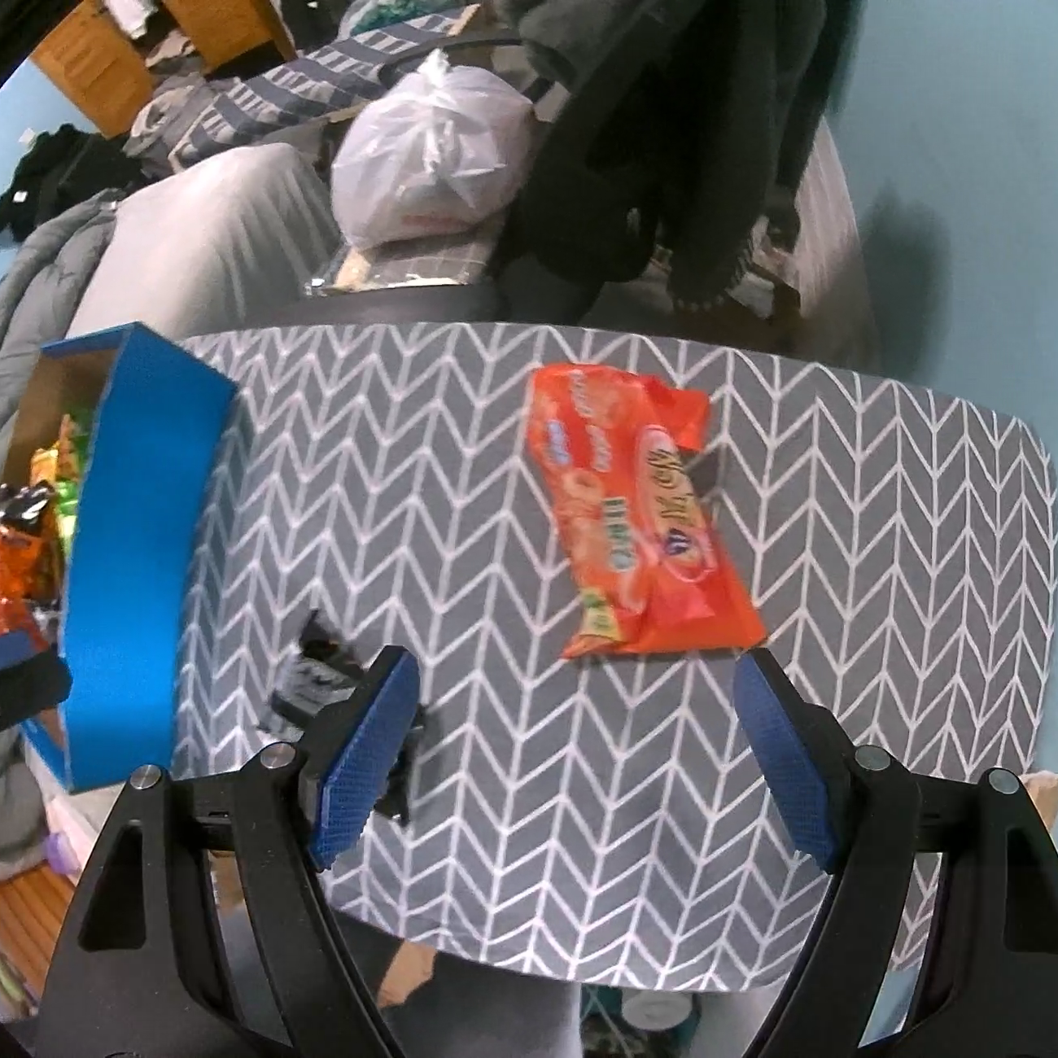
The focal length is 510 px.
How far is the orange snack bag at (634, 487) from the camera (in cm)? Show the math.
Actual span: about 13.3 cm
Endpoints: (614, 368), (664, 653)
Apparent span = sqrt((664 - 614)^2 + (653 - 368)^2) = 289 px
Distance = focal length * actual span / apparent span = 510 * 13.3 / 289 = 23.5 cm
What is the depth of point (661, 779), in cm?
23.1
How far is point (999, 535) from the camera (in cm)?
22.6
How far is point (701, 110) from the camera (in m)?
0.283
